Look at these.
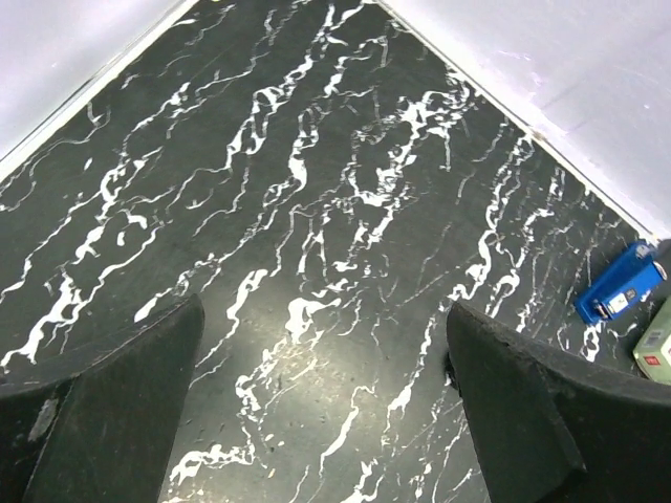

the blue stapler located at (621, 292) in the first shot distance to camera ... 45.0cm
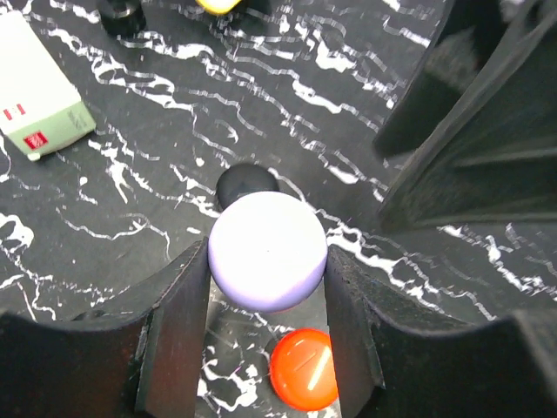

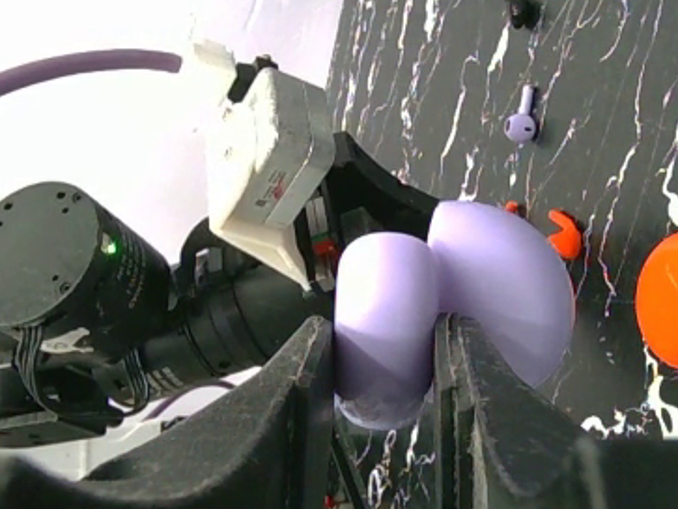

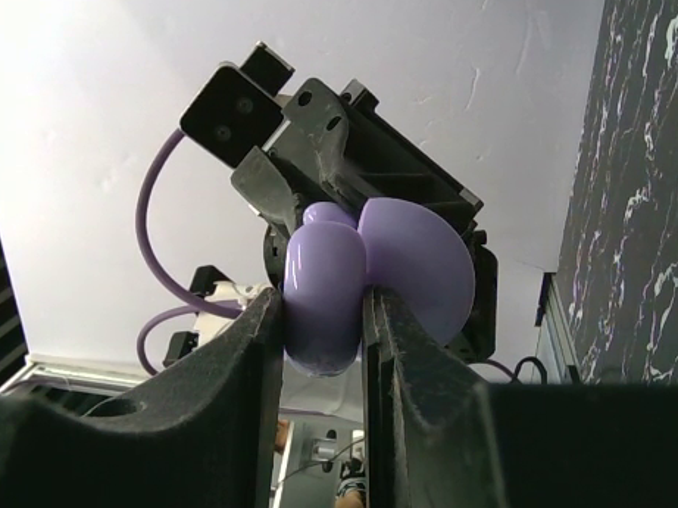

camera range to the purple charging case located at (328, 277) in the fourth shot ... 13.2cm
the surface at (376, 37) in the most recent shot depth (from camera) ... 75.0cm
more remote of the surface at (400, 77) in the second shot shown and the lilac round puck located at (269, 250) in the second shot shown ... the surface at (400, 77) in the second shot shown
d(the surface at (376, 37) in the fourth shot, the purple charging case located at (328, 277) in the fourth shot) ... 68.5cm
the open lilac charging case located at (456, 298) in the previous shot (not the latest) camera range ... 14.8cm
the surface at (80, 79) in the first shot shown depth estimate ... 34.9cm
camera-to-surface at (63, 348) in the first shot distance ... 31.2cm
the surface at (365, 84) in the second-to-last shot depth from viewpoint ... 67.1cm
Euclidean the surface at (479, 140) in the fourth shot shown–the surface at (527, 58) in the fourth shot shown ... 12.2cm
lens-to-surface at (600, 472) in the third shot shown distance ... 3.8cm
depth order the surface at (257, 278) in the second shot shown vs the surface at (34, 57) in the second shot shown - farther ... the surface at (34, 57) in the second shot shown
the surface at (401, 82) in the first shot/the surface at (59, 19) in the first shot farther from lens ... the surface at (401, 82) in the first shot
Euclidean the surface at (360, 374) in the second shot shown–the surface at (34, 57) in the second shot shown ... 30.9cm
